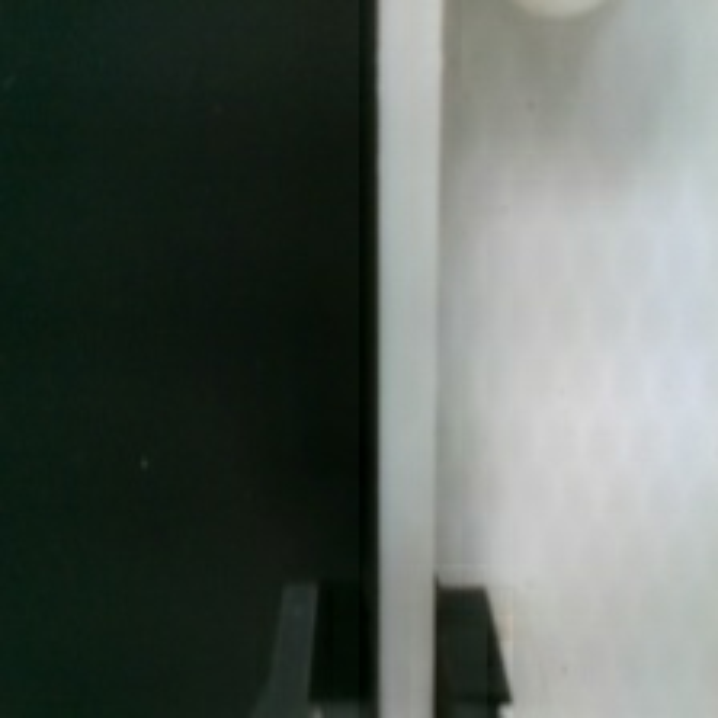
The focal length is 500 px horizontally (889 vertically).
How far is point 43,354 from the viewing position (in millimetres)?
95

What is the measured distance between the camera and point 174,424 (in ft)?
0.310

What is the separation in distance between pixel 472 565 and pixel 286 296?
51 millimetres

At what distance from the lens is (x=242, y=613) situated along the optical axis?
9.9 cm

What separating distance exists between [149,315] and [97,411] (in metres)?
0.015

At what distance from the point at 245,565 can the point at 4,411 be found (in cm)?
4.9

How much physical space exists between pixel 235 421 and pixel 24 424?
4.1 centimetres

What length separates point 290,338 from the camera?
9.1cm

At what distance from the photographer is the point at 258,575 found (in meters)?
0.097

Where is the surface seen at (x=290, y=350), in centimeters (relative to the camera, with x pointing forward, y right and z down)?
(9.1, -1.3, 0.0)

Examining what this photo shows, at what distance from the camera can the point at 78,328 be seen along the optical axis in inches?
3.69

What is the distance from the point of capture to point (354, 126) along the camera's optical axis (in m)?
0.086

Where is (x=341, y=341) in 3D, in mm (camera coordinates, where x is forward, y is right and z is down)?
(91, -4, -1)

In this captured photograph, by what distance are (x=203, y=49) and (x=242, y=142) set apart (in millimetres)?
11

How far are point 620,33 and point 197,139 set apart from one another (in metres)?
0.072

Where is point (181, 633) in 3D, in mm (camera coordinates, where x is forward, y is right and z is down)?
(100, -36, 31)

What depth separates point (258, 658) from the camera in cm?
9.9

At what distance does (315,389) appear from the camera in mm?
92
